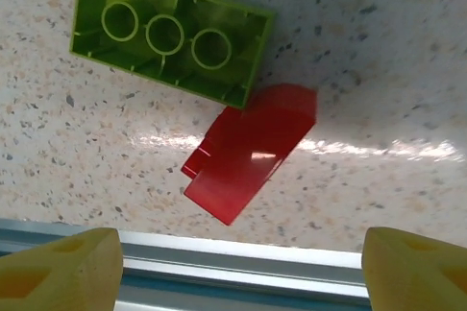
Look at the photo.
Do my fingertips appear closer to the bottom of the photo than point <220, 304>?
No
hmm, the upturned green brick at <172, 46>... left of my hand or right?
Left
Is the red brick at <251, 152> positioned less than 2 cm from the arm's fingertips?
No
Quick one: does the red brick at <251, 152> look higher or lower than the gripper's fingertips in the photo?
Higher
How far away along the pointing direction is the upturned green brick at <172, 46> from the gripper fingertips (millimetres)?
About 54 mm
